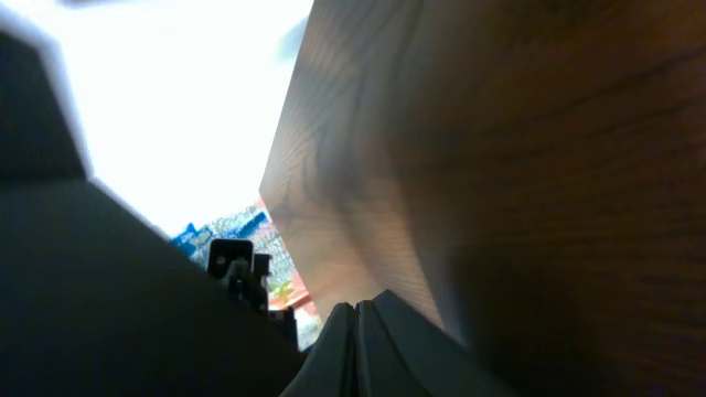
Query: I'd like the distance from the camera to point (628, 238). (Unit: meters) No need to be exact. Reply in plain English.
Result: Seen from the camera, point (628, 238) lies at a depth of 0.12 meters.
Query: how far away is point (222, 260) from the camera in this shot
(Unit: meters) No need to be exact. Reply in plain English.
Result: From the viewpoint of this photo, point (222, 260) is 0.34 meters away.
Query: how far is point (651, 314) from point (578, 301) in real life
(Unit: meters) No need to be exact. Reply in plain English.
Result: As the crow flies, point (578, 301) to point (651, 314) is 0.03 meters.
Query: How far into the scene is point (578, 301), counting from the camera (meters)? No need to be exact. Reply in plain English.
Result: The estimated depth of point (578, 301) from the camera is 0.15 meters.
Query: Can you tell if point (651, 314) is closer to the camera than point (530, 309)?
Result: yes
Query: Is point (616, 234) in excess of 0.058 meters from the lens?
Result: yes
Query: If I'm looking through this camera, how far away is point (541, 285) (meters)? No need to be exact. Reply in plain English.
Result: From the viewpoint of this photo, point (541, 285) is 0.17 meters away.
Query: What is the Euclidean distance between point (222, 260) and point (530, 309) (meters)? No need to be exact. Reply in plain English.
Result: The direct distance between point (222, 260) and point (530, 309) works out to 0.27 meters.
